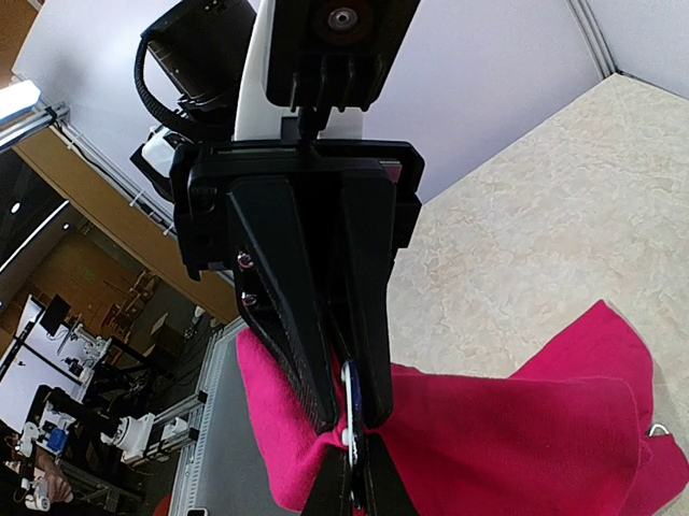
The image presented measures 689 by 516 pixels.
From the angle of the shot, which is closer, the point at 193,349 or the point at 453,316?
the point at 453,316

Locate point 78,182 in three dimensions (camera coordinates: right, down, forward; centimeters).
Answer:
(-124.4, -35.5, 135.5)

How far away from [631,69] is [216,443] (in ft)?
3.921

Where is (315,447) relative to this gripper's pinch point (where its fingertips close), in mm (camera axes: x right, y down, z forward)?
(-11, 5, 9)

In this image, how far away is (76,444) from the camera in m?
2.320

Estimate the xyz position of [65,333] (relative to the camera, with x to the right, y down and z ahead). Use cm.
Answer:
(-267.2, 70.8, 271.4)

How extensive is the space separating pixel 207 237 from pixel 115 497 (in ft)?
10.955

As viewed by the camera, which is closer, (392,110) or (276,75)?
(276,75)

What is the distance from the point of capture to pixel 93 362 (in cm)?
273.1

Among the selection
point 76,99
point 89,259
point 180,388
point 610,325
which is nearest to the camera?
point 610,325

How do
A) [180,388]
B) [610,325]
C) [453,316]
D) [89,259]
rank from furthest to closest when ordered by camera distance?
1. [89,259]
2. [180,388]
3. [453,316]
4. [610,325]

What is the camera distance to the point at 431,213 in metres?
0.724

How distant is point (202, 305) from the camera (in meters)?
1.772

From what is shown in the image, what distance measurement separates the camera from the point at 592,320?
352 mm

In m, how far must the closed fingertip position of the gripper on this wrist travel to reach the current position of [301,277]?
0.050

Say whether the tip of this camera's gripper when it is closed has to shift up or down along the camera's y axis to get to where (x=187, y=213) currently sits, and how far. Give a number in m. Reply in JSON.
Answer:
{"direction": "up", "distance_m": 0.070}

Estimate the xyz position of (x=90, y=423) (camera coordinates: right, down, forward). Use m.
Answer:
(-0.737, 0.472, 0.803)

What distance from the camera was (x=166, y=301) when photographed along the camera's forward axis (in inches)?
180.54

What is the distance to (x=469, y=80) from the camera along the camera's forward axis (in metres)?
0.645

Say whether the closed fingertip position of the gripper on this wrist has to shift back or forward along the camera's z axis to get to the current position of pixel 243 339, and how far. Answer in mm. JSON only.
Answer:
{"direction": "forward", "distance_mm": 56}

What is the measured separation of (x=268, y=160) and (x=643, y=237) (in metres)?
0.471

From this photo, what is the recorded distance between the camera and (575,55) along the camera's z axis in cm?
60.4

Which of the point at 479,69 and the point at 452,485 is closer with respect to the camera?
the point at 452,485

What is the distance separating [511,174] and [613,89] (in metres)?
0.308

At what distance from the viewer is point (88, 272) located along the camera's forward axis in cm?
426.8

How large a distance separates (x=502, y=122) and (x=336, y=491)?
2.595 feet

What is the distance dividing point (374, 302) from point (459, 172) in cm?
73.2
